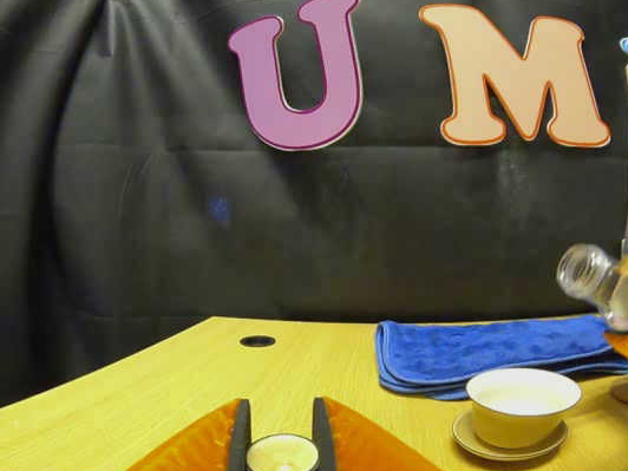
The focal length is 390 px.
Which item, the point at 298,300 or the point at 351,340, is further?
the point at 298,300

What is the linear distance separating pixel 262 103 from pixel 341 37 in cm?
21.1

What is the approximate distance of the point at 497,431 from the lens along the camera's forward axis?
199 mm

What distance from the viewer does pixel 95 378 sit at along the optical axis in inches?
13.12

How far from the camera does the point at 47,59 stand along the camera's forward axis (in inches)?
19.39

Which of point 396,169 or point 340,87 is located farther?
point 396,169

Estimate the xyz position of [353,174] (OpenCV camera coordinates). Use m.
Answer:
(0.068, -0.119, 0.636)

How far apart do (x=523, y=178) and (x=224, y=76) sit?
23.76 inches

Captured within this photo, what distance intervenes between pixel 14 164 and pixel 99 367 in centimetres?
44.3

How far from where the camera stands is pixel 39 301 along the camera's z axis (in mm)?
508

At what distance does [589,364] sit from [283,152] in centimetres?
59.8

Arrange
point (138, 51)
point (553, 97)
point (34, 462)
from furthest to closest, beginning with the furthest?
point (138, 51), point (553, 97), point (34, 462)

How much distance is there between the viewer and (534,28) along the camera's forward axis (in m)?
0.530

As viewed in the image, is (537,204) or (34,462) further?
(537,204)

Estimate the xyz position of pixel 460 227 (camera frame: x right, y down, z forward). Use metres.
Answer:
(0.248, -0.016, 0.602)

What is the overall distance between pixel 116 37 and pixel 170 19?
0.145 m

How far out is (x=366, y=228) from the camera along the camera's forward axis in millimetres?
638

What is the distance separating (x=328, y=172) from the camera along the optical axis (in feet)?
2.120

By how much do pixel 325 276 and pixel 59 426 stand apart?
19.76 inches

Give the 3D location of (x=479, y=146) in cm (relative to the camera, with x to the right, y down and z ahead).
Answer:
(28.2, -16.8, 58.0)

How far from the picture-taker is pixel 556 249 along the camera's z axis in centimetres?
56.3

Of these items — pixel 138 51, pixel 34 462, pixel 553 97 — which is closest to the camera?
pixel 34 462

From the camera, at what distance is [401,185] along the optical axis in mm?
619
